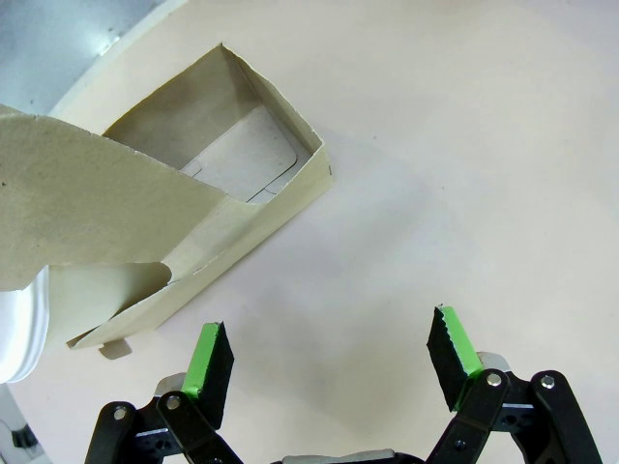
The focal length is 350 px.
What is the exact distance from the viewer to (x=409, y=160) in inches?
9.26

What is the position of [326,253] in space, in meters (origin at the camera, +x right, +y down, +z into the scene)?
(0.012, 0.011, 0.240)

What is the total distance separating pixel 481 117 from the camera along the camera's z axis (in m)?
0.229

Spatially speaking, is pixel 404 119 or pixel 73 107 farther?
pixel 73 107

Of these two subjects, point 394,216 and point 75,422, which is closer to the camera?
point 394,216

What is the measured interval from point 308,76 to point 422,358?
0.223 metres

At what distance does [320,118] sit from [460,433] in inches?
8.82

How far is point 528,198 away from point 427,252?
89 mm

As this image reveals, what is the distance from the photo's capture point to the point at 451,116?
23.3 centimetres

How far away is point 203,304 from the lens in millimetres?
250

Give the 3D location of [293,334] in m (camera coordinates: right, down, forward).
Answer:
(-0.011, 0.069, 0.240)

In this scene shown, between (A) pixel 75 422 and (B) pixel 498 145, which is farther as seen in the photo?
(A) pixel 75 422

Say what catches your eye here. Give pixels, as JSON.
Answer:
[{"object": "carrier", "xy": [204, 207]}]

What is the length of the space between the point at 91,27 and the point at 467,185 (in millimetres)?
357

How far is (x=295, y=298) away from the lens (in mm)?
241

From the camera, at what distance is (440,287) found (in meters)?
0.227

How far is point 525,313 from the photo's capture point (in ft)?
0.712

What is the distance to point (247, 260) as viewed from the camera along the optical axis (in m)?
0.248
